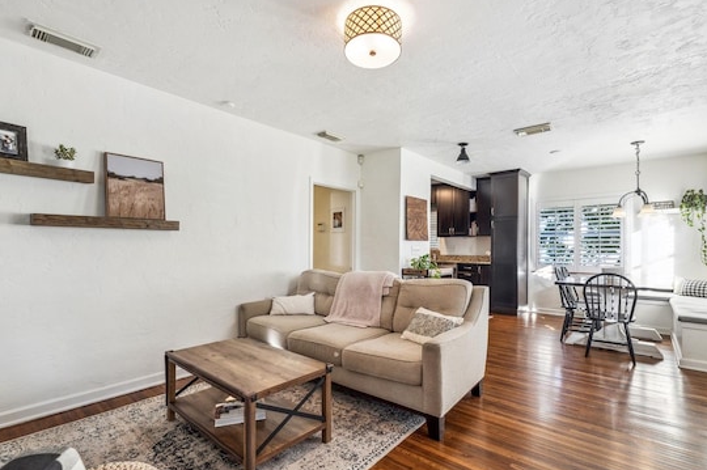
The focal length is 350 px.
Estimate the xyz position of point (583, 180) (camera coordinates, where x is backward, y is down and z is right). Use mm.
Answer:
(-6265, -988, 4164)

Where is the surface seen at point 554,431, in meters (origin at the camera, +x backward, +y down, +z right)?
(-2.35, 1.35, 1.38)

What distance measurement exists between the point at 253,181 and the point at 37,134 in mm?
1845

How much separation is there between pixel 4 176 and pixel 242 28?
1.97 metres

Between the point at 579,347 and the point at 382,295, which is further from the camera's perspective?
the point at 579,347

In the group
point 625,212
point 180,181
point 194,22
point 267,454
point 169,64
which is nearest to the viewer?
point 267,454

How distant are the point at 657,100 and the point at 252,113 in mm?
3991

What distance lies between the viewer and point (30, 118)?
2.57 meters

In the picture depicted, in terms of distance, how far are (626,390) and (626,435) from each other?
0.93m

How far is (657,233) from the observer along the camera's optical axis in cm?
555

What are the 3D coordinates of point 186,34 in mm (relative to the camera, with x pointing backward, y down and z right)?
(-2362, -1343, -1121)

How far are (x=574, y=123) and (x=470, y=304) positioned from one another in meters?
2.55

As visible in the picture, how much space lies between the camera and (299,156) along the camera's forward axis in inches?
178

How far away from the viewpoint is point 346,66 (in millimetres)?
2724

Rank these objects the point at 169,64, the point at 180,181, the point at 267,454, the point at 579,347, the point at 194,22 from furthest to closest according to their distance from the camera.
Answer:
the point at 579,347
the point at 180,181
the point at 169,64
the point at 194,22
the point at 267,454

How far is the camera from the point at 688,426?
7.95 ft

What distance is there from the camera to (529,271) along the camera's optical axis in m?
6.64

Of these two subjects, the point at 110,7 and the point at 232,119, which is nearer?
the point at 110,7

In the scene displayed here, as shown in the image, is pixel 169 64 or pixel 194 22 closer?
pixel 194 22

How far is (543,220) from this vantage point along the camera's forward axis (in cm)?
668

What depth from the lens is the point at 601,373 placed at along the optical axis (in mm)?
3431

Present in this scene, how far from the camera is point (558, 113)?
142 inches

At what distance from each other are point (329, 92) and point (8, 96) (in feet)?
7.69
